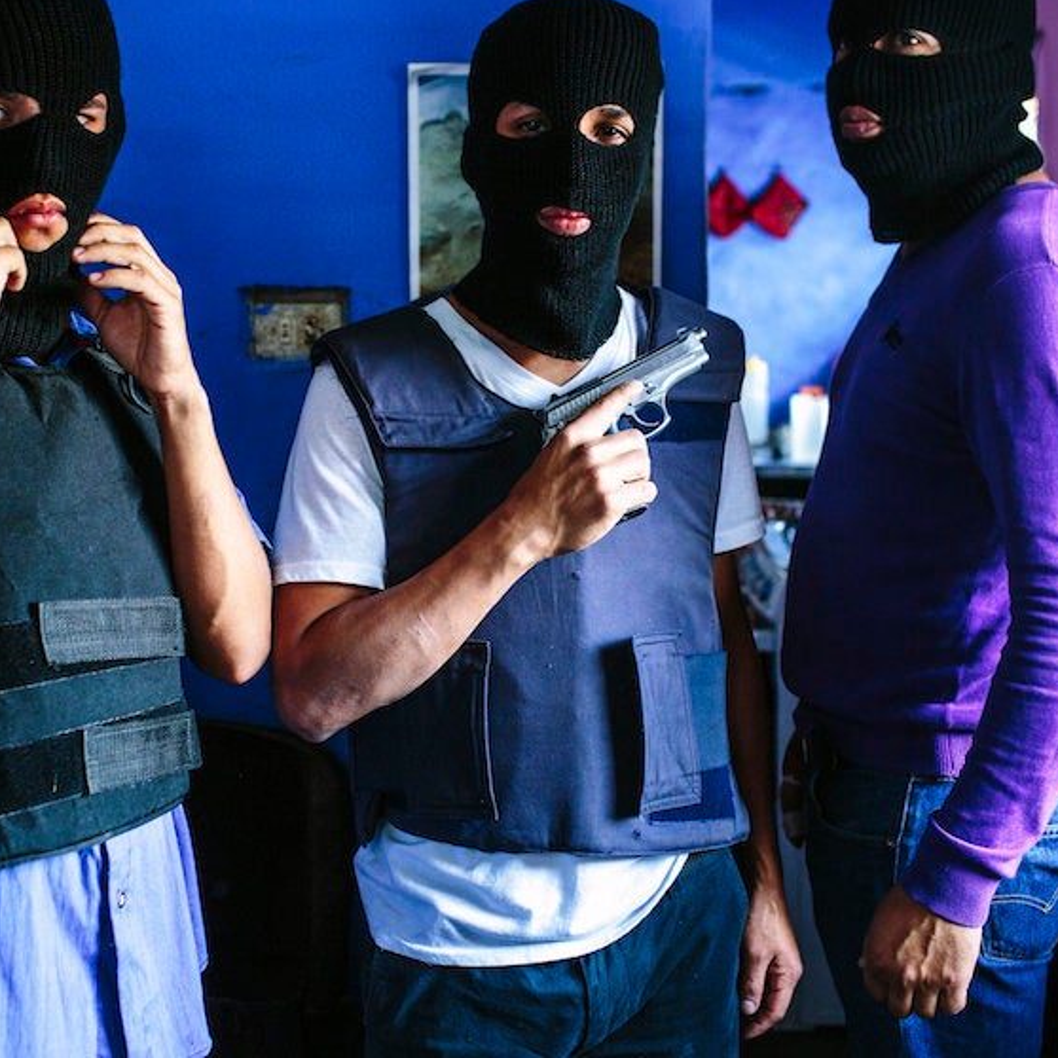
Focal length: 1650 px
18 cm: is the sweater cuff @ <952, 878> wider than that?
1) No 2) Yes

1

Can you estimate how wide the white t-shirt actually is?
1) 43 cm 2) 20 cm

1

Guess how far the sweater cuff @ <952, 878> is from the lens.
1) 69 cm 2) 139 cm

2

